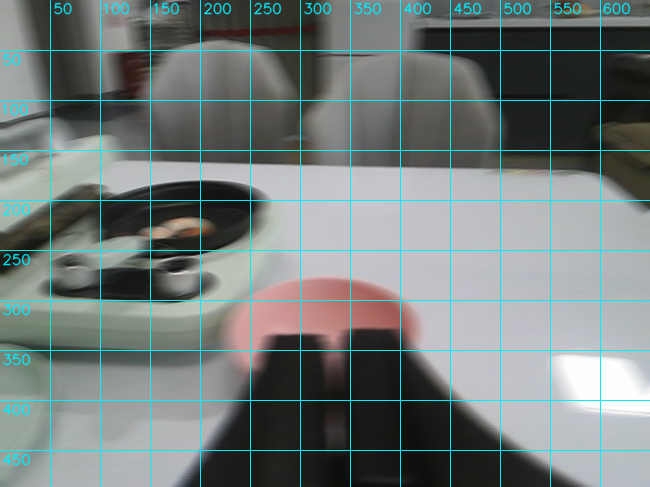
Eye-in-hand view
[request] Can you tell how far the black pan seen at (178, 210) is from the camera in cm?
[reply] 56.0cm
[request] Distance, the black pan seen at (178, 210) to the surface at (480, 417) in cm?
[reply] 37.6cm
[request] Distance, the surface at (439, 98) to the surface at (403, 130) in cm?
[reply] 11.7cm
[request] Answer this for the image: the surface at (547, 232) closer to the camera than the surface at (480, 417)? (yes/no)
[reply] No
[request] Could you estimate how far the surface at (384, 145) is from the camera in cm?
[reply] 131.9cm
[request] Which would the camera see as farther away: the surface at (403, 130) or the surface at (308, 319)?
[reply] The surface at (403, 130)
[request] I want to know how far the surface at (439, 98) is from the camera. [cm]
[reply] 125.5cm
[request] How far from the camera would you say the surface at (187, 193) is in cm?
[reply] 57.4cm
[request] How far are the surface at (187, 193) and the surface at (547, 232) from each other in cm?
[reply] 44.4cm
